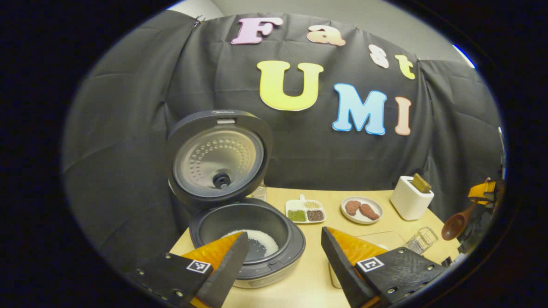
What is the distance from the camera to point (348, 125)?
78.5cm

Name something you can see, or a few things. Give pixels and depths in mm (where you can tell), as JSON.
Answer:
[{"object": "pale container", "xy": [381, 238]}, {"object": "white toaster", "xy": [410, 199]}, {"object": "rice cooker", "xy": [286, 252], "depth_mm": 242}, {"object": "spoon", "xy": [454, 224]}, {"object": "wire chopstick holder", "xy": [421, 241]}]

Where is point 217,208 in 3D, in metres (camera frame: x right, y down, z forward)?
(-0.155, 0.163, 0.359)

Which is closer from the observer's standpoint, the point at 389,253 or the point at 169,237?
the point at 389,253

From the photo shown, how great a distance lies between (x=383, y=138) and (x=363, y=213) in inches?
23.49

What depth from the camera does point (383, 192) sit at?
2.575 ft

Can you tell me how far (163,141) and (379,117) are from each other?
1347 millimetres

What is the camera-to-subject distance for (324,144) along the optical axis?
81.4 centimetres

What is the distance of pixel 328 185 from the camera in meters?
0.885

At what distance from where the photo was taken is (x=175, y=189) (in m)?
0.277

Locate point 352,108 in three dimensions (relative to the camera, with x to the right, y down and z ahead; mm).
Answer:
(452, -309, 754)

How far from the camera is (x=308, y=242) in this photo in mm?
435

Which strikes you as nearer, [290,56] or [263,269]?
[263,269]

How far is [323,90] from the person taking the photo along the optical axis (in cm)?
73.5

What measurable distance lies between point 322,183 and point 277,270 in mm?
748

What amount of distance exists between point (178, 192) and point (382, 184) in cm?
123.4

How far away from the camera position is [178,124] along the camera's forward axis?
0.227 metres

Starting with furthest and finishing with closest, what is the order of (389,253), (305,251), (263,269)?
(305,251) → (263,269) → (389,253)
